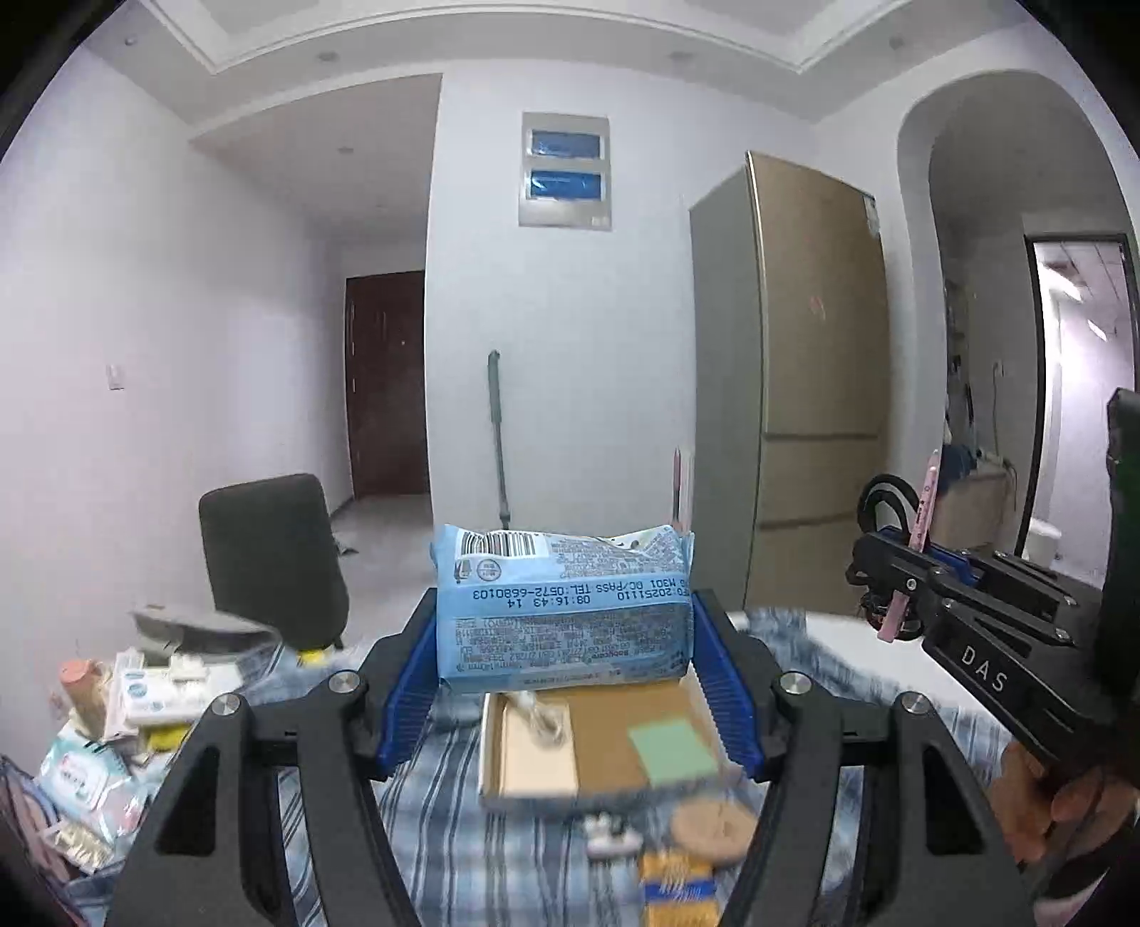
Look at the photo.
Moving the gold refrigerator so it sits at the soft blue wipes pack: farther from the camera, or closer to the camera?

closer

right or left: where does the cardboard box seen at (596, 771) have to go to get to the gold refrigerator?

right

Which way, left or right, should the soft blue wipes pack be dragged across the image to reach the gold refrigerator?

right

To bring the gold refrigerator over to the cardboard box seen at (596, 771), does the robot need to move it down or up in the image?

down

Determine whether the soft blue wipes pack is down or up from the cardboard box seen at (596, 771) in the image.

up

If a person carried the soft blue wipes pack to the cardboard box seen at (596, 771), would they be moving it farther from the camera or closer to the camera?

farther

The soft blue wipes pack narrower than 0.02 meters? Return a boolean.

false

